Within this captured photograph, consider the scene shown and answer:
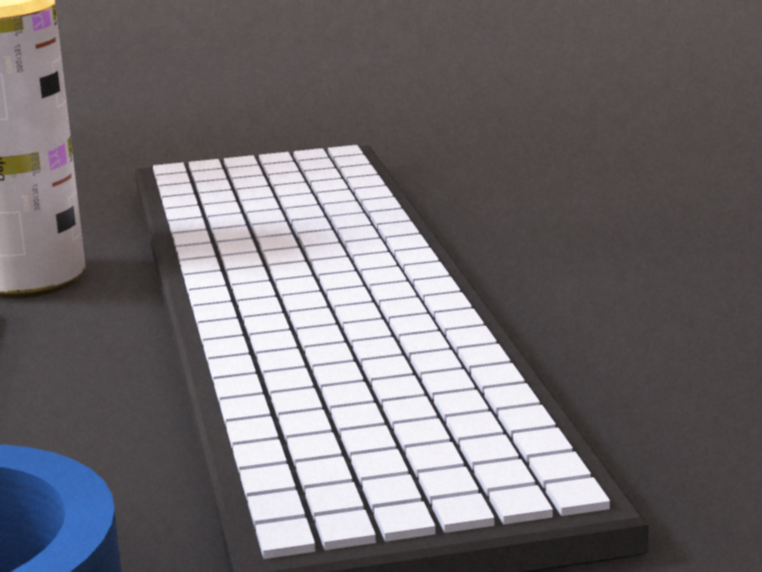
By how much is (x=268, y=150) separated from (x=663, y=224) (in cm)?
25.7

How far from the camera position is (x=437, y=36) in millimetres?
1214

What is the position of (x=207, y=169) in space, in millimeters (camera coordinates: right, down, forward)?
(-92, -62, 875)

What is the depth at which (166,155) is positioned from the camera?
960 millimetres

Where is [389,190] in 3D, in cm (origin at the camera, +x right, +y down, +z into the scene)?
(0.4, -4.8, 83.8)

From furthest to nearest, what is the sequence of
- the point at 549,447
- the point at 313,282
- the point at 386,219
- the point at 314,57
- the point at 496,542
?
the point at 314,57 → the point at 386,219 → the point at 313,282 → the point at 549,447 → the point at 496,542

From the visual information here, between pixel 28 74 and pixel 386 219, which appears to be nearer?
pixel 28 74

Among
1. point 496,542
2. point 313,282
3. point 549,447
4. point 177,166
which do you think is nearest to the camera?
point 496,542

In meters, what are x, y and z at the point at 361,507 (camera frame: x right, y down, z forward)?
(-0.006, 0.071, 0.529)

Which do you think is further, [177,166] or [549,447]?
[177,166]

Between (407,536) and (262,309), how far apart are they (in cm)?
19.5

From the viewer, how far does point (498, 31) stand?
4.004 ft

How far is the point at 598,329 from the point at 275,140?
0.34 meters

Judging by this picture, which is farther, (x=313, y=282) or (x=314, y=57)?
(x=314, y=57)

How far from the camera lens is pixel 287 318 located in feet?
2.25

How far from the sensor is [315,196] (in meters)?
0.83

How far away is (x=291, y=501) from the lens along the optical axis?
53.3cm

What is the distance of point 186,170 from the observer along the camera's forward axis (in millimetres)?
885

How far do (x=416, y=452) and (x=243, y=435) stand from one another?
0.06 meters

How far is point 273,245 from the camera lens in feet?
2.49

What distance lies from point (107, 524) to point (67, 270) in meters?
0.32

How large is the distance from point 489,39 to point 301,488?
704mm

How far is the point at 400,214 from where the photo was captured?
79.2cm
